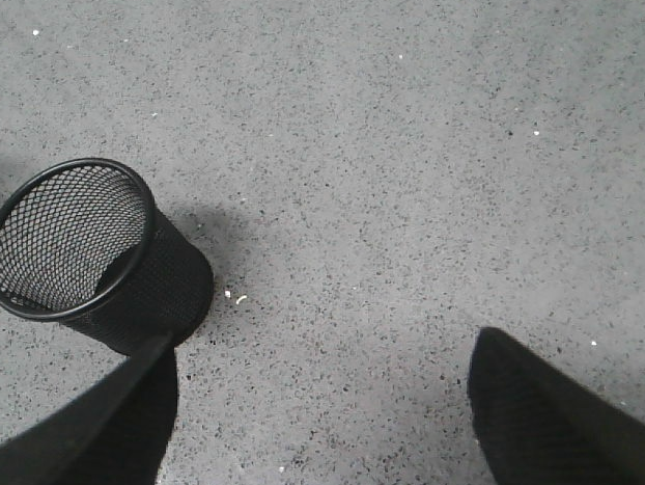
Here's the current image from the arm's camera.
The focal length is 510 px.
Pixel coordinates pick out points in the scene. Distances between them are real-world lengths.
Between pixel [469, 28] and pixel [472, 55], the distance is 29 mm.
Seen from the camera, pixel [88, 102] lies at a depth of 427 mm.
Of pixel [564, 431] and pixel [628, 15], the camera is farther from pixel [628, 15].
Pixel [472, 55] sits 392 mm from the camera.
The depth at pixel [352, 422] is 288 mm.
